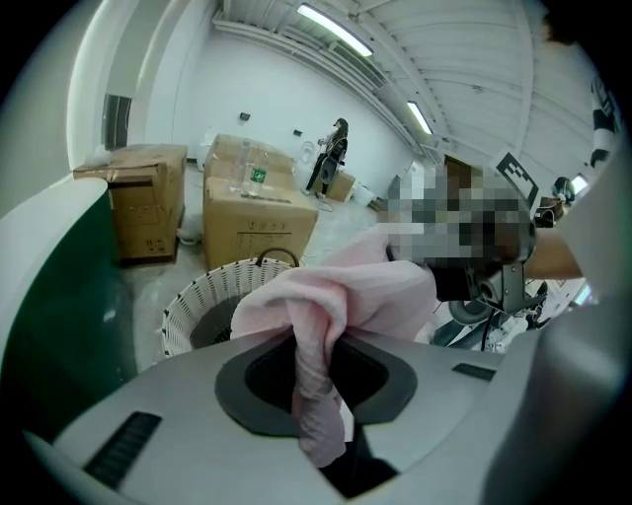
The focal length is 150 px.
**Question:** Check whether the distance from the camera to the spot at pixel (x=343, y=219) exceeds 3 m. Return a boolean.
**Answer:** false

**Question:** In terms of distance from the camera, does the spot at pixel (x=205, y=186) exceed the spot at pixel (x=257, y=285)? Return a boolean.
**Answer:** true

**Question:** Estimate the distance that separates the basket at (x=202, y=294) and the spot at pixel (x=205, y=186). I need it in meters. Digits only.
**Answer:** 0.51

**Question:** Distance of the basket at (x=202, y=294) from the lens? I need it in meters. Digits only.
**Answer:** 0.31

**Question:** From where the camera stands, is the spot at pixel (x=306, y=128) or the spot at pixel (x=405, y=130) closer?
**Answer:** spot at pixel (x=306, y=128)

